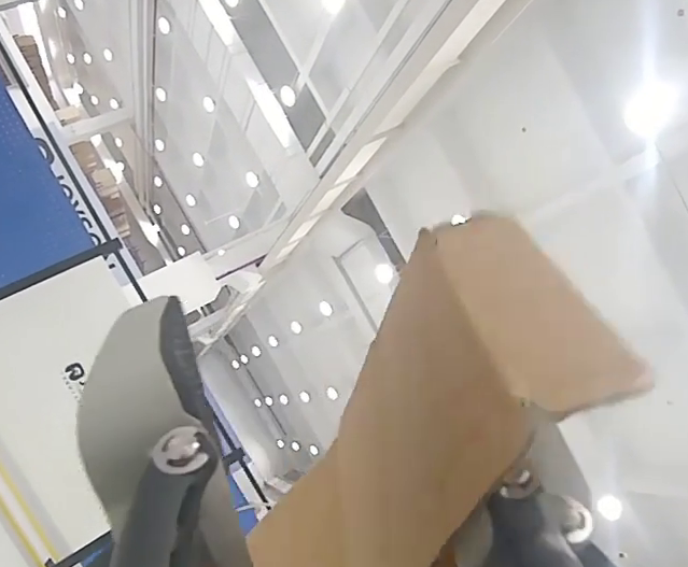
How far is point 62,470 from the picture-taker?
266.1 centimetres

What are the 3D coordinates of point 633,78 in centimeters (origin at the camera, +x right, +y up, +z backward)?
(217.5, 154.4, -397.5)

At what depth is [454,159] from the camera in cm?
547.2

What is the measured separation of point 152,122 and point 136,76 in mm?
639

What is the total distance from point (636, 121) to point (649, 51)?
486mm

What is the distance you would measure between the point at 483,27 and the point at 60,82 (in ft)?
16.422

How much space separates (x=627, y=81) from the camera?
4.011 metres

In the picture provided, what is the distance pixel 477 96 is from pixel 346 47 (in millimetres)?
1415

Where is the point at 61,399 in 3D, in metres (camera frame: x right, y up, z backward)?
(-1.541, -0.628, -2.733)

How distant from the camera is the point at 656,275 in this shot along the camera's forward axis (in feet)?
14.124

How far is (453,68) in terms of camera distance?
17.009 feet

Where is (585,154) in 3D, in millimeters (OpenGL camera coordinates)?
(2039, 1089, -4453)

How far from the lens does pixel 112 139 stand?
700.1 centimetres

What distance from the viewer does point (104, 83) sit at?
687.2cm

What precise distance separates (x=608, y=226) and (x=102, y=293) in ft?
13.141

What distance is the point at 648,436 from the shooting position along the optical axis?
475.3 cm

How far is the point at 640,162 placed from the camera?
412.8cm

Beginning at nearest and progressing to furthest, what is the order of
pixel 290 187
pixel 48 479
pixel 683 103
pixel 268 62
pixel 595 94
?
pixel 48 479 → pixel 683 103 → pixel 595 94 → pixel 268 62 → pixel 290 187

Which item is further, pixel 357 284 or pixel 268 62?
pixel 357 284

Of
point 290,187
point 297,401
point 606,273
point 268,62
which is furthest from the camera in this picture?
point 297,401

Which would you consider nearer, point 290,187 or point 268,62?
point 268,62

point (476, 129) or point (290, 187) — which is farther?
point (290, 187)

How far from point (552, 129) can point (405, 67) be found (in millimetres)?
1421
